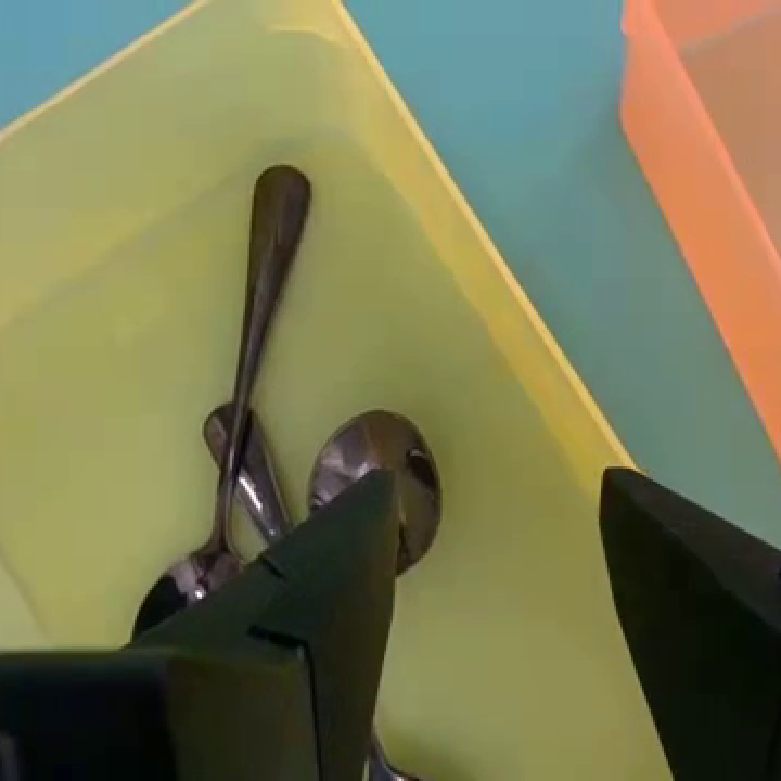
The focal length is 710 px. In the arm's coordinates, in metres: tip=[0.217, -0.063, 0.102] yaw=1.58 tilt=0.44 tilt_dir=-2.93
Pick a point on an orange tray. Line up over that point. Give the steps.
Orange tray: at (779, 283)
Where the gripper would land: (517, 476)
Gap right in the image: about 0.055 m
Gap up in the image: about 0.044 m
Image right, in the arm's axes = (cos(yaw), sin(yaw)) = (cos(1.58), sin(1.58)) = (-0.009, 1.000)
Image up, in the arm's axes = (-sin(yaw), cos(yaw)) = (-1.000, -0.009)
Move = gap right * image right + gap up * image up = 0.055 * (-0.009, 1.000) + 0.044 * (-1.000, -0.009) = (-0.044, 0.055) m
New position = tip + move = (0.217, -0.063) + (-0.044, 0.055) = (0.173, -0.008) m
Distance to move = sqrt((-0.044)^2 + 0.055^2) = 0.070 m
Already lined up (within 0.02 m)? 0.070 >= 0.02, so no
